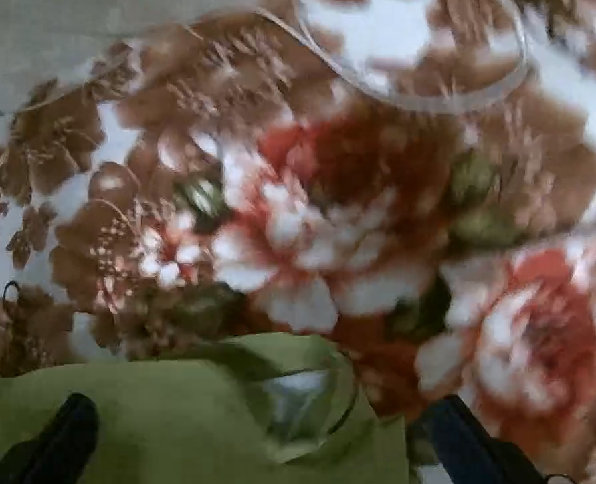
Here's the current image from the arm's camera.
> Verify: the spot at [92, 40] has smaller depth from the camera than the spot at [587, 351]. (yes/no)
No
> what is distance of the spot at [443, 360] to the camera
~0.234 m
> Estimate how far from the lens the spot at [123, 115] is.
~0.370 m
> What's the camera depth reading for the spot at [489, 2]?
~0.294 m
> Quick one: depth of the spot at [378, 245]?
~0.277 m
> Less than 0.82 m between the lens and the spot at [65, 327]? (yes/no)
Yes
